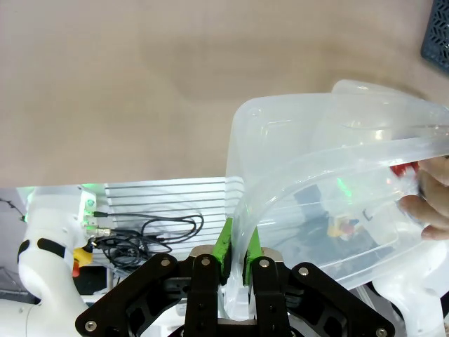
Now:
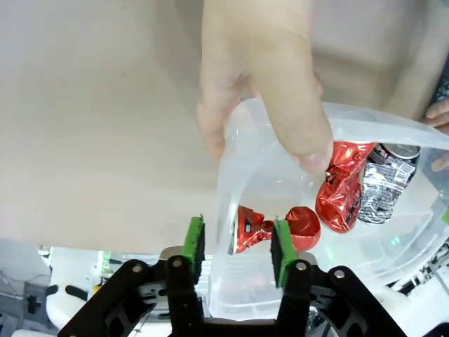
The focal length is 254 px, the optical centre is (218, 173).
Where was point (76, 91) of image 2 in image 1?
out of view
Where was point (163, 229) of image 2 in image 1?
[138, 131]
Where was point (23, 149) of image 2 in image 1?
out of view
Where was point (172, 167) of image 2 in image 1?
[142, 40]
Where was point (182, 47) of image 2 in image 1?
out of view
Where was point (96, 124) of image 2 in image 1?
out of view
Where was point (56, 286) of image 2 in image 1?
[28, 241]
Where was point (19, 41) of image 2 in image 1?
out of view
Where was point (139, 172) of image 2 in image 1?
[103, 48]
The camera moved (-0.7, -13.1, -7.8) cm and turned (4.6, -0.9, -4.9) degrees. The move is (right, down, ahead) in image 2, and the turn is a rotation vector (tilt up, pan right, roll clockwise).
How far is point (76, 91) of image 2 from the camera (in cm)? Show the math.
In image 1: out of view, so can't triangulate
Depth by eye ~ 25.2 cm
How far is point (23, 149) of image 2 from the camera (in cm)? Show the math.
In image 1: out of view, so can't triangulate
Depth by eye ~ 25.8 cm
